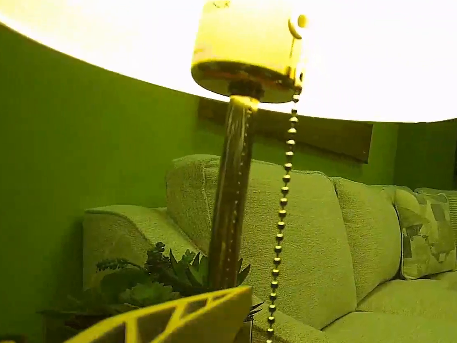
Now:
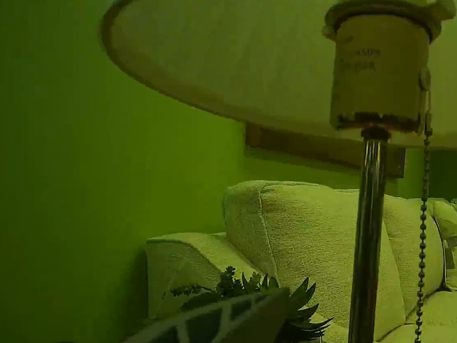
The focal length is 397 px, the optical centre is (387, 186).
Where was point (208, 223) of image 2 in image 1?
[152, 197]
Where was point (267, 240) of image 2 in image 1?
[209, 217]
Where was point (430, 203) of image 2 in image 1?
[392, 190]
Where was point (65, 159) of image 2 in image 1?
[3, 121]
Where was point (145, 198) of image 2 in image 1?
[84, 167]
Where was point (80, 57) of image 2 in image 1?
hidden
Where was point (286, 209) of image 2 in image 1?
hidden
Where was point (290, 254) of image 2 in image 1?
hidden
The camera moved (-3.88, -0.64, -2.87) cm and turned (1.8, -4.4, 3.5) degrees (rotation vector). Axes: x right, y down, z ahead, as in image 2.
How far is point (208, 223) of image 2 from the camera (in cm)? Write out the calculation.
Same point in image 1: (152, 197)
Lens distortion: too large to triangulate
Depth by eye ≈ 103.0 cm
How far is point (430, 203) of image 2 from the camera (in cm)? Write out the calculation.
Same point in image 1: (392, 190)
Lens distortion: small
With the camera's turn undone = (392, 190) rotated by (-1.8, 4.4, -3.5) degrees = (423, 201)
Parallax in x = 423 - 430 = -7 px, too small to triangulate
Depth by eye ≈ 198.2 cm
